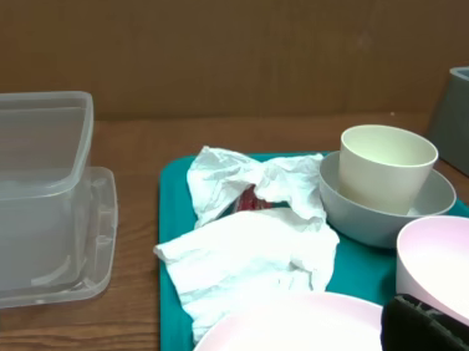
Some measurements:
the red wrapper located at 248,201 offset from the jaw tips along pointing direction: 11 in
hand lateral shift for the red wrapper located at 248,201: right 2 in
